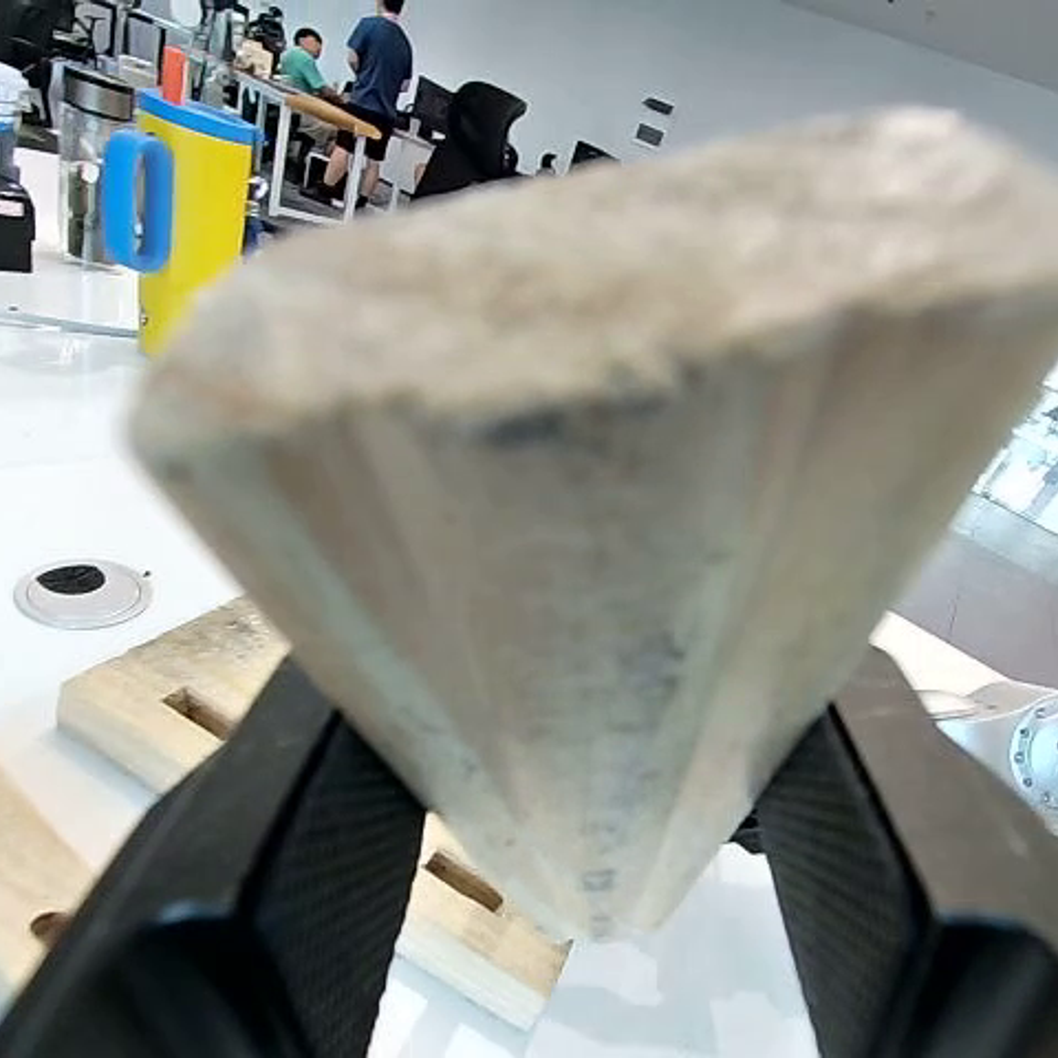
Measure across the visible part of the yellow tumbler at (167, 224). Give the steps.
Real span ≈ 11.1 cm
Opposite edges: (101, 215), (243, 235)
Span in pixels = √((243 - 101)² + (235 - 215)²) = 143 px
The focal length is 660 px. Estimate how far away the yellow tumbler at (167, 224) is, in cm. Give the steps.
Distance = focal length × real span / span in pixels = 660 × 11.1 / 143 = 51.2 cm
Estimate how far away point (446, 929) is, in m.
0.26
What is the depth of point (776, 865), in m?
0.08
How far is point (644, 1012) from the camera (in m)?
0.29
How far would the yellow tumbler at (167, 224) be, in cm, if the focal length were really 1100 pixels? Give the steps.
Distance = focal length × real span / span in pixels = 1100 × 11.1 / 143 = 85.4 cm
